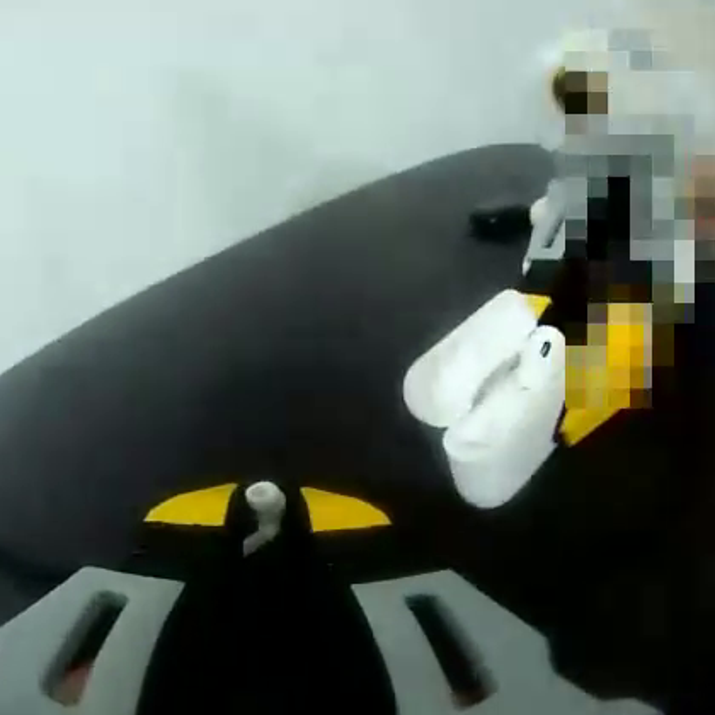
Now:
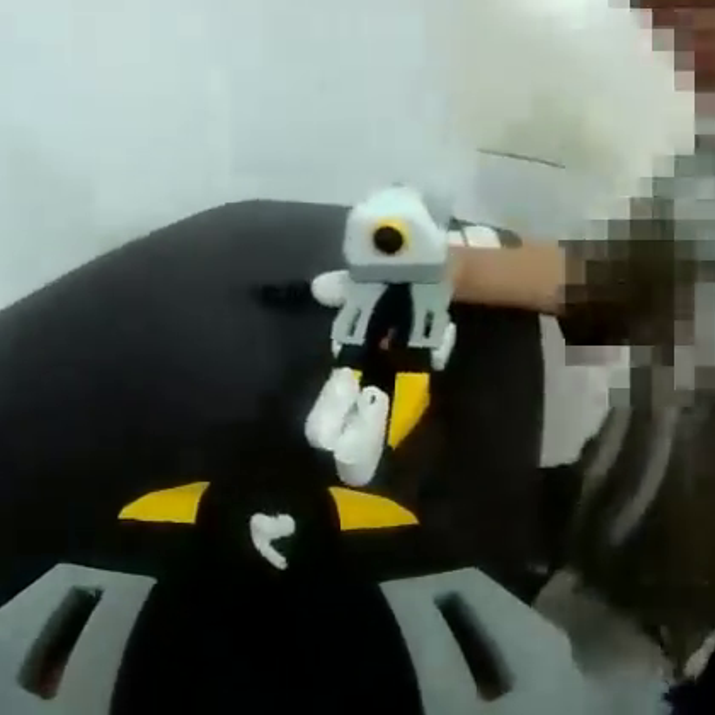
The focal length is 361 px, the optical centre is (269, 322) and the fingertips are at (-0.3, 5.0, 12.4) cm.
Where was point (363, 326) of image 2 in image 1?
[563, 235]
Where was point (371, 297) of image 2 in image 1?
[574, 196]
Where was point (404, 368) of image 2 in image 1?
[608, 299]
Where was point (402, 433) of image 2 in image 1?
[594, 420]
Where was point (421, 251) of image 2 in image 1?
[622, 115]
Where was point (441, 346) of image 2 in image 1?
[677, 268]
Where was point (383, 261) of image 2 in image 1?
[578, 135]
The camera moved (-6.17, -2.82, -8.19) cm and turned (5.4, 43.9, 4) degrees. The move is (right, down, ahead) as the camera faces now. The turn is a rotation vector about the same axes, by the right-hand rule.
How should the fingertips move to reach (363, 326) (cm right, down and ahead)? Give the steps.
In image 1: (563, 235)
Lens distortion: too large to triangulate
Depth by eye ≈ 25.8 cm
Right of the camera ≈ 6.9 cm
Down from the camera ≈ 0.3 cm
Offset = (right, down, depth) - fingertips = (6.9, 0.3, 25.8) - (-0.3, 5.0, 12.4) = (7.2, -4.7, 13.4) cm
Between the fingers? no
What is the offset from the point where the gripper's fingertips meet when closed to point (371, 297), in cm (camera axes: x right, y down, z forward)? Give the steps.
In image 1: (574, 196)
Lens distortion: too large to triangulate
Depth by eye ≈ 27.1 cm
Right of the camera ≈ 7.9 cm
Down from the camera ≈ -1.9 cm
Offset = (right, down, depth) - fingertips = (7.9, -1.9, 27.1) - (-0.3, 5.0, 12.4) = (8.2, -6.9, 14.7) cm
Between the fingers? no
